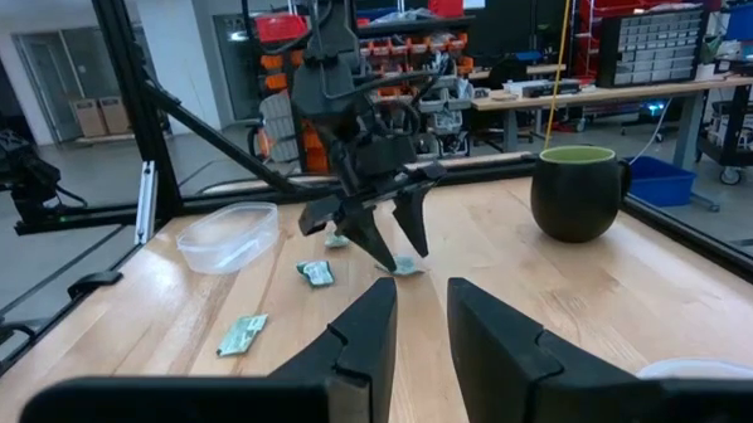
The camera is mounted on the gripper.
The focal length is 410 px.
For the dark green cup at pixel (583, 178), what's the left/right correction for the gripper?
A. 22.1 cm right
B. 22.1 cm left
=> A.
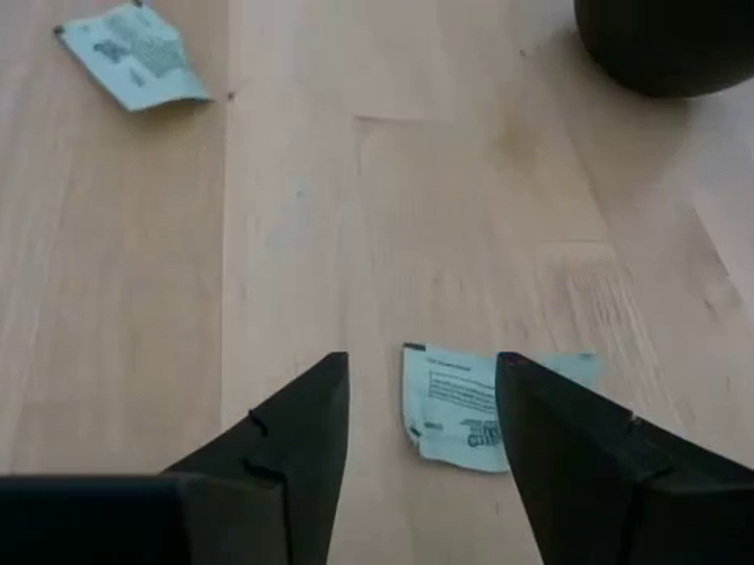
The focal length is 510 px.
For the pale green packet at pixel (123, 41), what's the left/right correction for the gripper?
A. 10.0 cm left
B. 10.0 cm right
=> A.
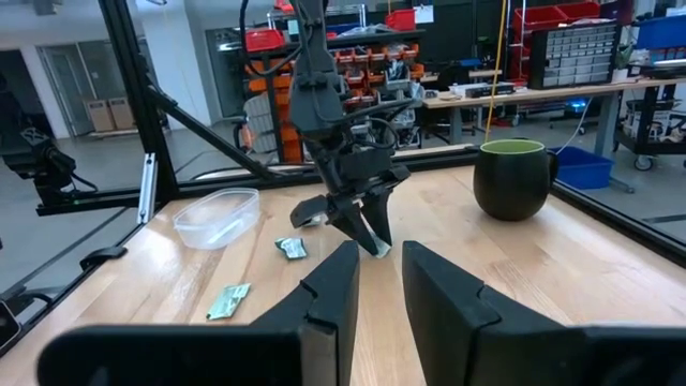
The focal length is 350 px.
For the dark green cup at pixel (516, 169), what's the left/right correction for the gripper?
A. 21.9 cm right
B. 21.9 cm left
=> A.
